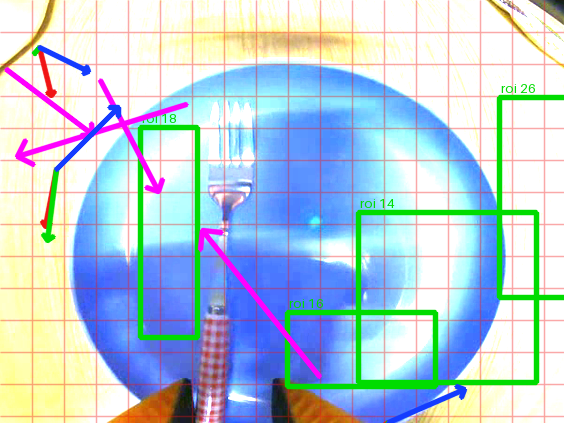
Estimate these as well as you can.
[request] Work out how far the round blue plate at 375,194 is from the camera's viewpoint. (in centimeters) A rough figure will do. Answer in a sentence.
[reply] Seen from the camera, the round blue plate at 375,194 lies at a depth of 14 cm.
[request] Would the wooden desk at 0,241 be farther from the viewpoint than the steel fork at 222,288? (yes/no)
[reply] yes
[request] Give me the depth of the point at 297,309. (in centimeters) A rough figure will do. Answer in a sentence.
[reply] The estimated depth of the point at 297,309 from the camera is 14 cm.
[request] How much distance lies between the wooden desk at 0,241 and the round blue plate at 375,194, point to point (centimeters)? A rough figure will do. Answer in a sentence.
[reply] Measured point to point, the wooden desk at 0,241 and the round blue plate at 375,194 are 25 cm apart.
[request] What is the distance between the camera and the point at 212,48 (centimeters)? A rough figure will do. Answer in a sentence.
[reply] In camera coordinates, the point at 212,48 has a depth of 16 cm.
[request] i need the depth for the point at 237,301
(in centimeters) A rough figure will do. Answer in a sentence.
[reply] The range from the camera to the point at 237,301 is 14 cm.
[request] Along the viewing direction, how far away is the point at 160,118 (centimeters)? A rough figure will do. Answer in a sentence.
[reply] The picture puts the point at 160,118 at a depth of 13 cm.
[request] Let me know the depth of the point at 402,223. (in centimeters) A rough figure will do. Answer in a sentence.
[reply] The point at 402,223 sits 14 cm from the camera.
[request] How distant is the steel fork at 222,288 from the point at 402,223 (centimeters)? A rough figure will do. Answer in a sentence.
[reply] Going straight from the point at 402,223 to the steel fork at 222,288 covers 9 cm.
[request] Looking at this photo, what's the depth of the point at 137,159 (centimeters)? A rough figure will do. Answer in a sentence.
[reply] Seen from the camera, the point at 137,159 lies at a depth of 13 cm.
